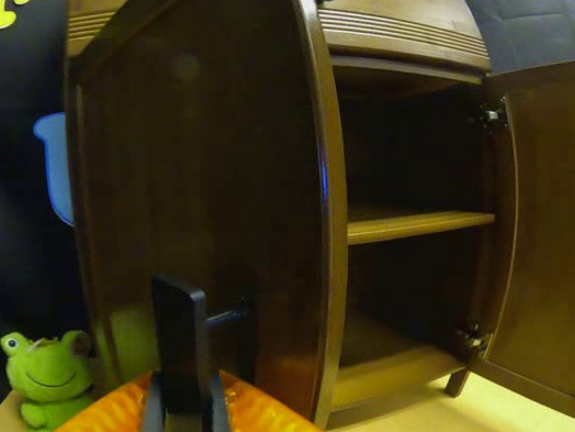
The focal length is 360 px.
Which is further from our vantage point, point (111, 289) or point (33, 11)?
point (33, 11)

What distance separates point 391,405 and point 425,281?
26.4cm

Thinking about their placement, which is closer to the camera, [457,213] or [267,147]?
[267,147]

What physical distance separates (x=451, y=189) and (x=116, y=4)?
56.3 cm

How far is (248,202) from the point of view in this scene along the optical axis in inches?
5.47

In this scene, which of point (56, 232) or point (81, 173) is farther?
point (56, 232)

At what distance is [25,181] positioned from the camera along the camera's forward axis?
23.64 inches

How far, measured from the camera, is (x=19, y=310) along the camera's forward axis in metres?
0.627

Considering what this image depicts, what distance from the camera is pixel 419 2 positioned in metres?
0.378

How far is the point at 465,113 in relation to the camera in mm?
483

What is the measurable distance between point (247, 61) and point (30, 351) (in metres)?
0.519

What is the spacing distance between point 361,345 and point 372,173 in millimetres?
392

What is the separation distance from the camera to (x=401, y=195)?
2.313 feet

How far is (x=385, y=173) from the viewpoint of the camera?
0.740 metres

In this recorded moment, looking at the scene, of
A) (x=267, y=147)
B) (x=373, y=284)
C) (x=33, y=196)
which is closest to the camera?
(x=267, y=147)

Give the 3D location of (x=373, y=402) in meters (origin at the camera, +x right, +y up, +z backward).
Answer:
(0.181, -0.368, -0.538)

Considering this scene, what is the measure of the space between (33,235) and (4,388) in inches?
21.02

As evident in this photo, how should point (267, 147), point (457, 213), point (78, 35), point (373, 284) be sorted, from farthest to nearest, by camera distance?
1. point (373, 284)
2. point (457, 213)
3. point (78, 35)
4. point (267, 147)

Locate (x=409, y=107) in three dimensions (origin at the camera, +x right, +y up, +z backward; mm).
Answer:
(251, 229, -629)

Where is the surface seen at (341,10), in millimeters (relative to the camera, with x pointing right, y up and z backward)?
(84, 266, -347)

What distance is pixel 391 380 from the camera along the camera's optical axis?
49.8 cm

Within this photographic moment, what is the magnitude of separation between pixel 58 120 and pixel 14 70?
0.187m

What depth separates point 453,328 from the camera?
554 mm
